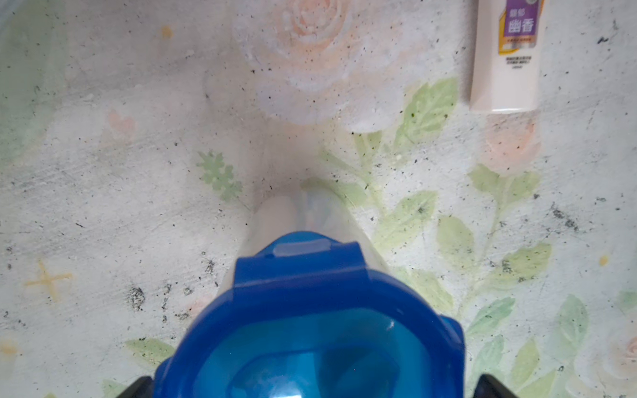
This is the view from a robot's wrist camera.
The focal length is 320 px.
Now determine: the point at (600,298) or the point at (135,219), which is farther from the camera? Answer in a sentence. The point at (600,298) is more distant.
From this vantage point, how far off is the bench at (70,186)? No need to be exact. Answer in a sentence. Its depth is about 208 mm.
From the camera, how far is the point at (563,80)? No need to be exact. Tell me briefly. 217 mm or so.
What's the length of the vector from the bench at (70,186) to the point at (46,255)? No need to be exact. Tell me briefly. Looks like 50 mm.
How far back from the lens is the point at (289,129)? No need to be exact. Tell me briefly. 211 mm from the camera.
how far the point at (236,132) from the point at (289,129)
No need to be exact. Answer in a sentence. I'd say 34 mm.
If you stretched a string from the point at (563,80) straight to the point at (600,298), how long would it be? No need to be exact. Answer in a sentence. That's roughly 169 mm.
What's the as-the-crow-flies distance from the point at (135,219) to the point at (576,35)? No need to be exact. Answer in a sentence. That's roughly 310 mm.
